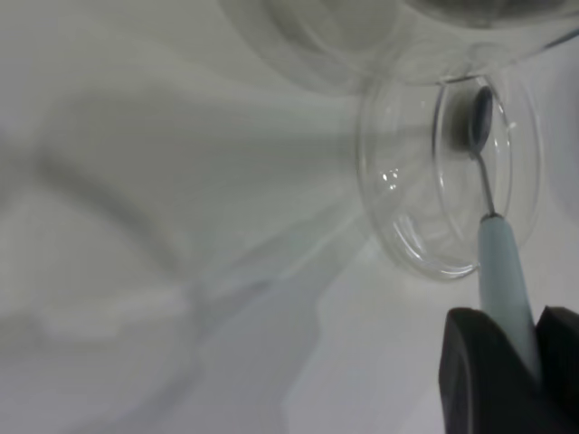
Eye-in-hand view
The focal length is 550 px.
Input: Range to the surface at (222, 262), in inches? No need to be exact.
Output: around 6 in
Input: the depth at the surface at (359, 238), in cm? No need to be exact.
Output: around 19 cm
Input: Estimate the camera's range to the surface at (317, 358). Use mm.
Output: around 174 mm
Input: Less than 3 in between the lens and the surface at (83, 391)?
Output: no
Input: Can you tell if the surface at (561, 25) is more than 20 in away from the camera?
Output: no
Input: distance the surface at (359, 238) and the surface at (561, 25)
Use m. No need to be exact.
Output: around 0.20 m
